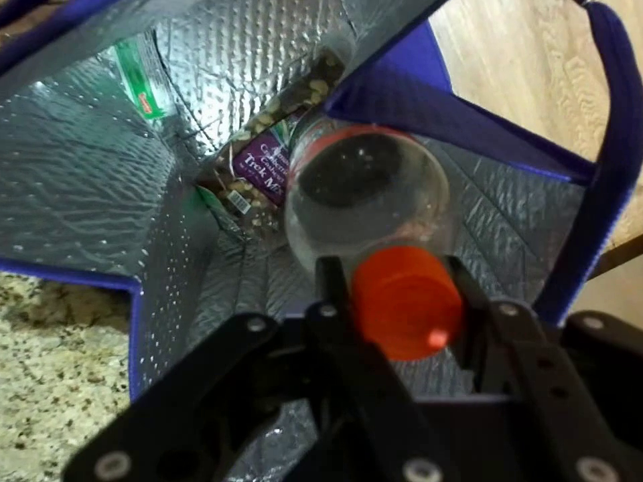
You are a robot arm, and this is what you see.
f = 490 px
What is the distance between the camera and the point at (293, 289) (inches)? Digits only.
17.9
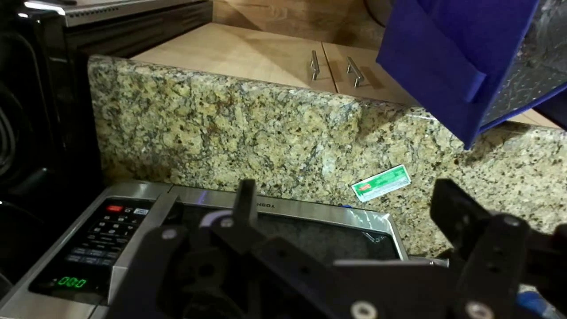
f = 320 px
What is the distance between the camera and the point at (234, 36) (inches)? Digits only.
40.6
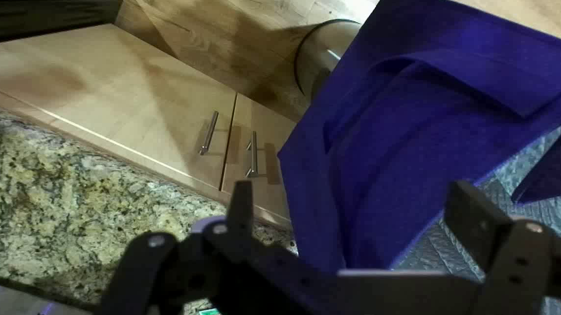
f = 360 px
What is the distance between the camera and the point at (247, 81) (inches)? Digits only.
48.7
